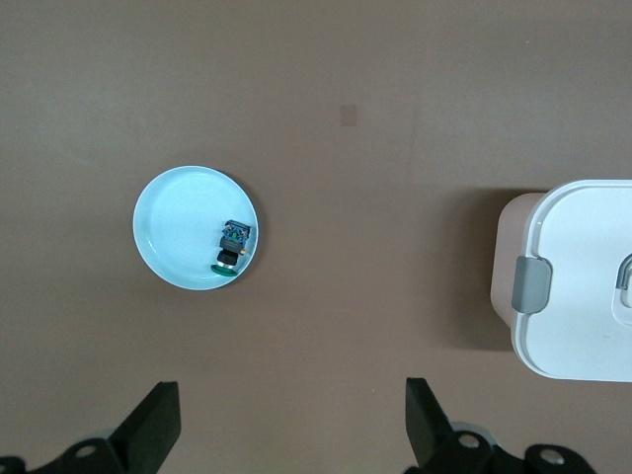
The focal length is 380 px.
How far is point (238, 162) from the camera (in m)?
0.562
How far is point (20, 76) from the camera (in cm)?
54.4
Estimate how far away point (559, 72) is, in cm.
53.3
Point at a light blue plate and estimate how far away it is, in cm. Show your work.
Pixel: (185, 206)
Edges: (133, 228), (257, 228)
Apparent span = 257 - 133 = 124 px
Physical span ≈ 18.3 cm
Distance from the camera = focal length * physical span / apparent span = 380 * 18.3 / 124 = 56.1 cm
